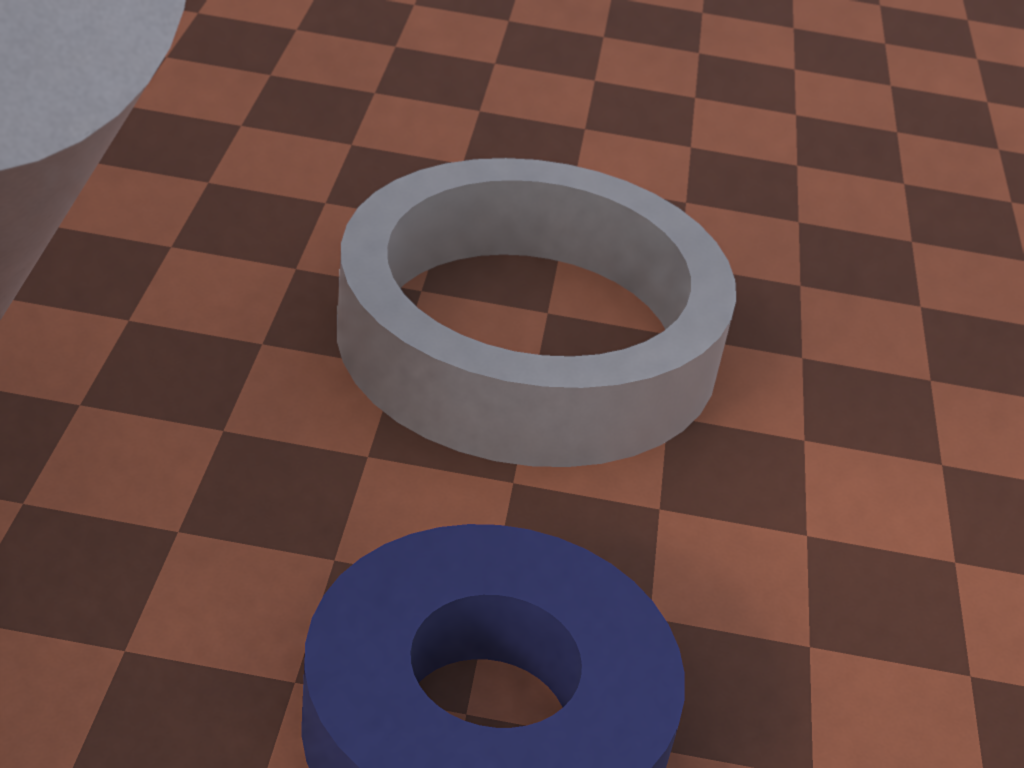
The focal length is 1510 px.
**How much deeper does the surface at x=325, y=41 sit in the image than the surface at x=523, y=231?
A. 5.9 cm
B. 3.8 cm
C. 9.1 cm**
C

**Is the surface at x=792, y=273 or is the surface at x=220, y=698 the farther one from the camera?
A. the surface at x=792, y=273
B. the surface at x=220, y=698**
A

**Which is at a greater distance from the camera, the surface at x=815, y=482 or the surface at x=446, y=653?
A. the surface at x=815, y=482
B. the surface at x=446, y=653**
A

